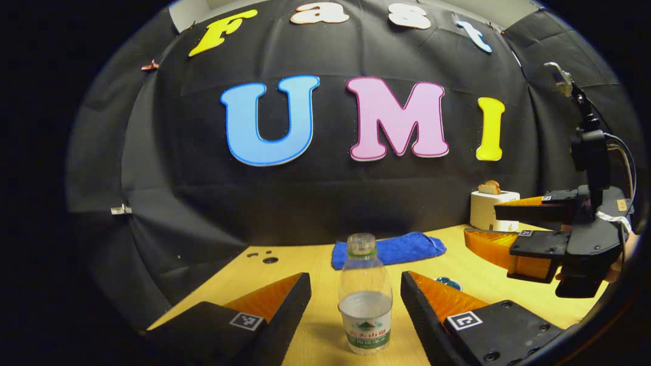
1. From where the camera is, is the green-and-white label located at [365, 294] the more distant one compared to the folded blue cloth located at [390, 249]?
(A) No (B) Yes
(A)
